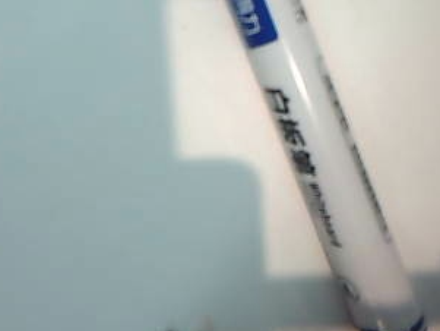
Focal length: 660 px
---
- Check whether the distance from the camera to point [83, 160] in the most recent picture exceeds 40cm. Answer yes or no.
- no
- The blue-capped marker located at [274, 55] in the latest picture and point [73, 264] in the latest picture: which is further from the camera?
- point [73, 264] in the latest picture
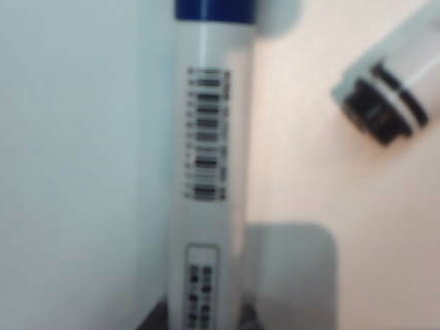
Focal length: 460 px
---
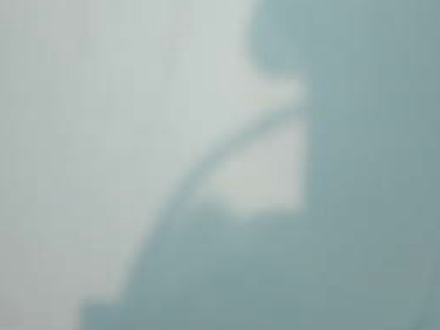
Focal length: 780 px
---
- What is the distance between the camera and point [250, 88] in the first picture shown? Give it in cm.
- about 15.5cm
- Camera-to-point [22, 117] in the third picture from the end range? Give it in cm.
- about 15.5cm
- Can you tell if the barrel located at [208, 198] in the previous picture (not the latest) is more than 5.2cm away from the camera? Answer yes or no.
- yes
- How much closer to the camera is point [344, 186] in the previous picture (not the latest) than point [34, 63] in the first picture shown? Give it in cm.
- 5.4cm
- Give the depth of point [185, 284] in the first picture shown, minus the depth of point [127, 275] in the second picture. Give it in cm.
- 6.1cm
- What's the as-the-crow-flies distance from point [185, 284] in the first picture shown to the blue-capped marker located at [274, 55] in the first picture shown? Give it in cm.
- about 6.1cm
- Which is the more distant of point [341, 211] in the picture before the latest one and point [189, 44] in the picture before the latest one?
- point [341, 211] in the picture before the latest one
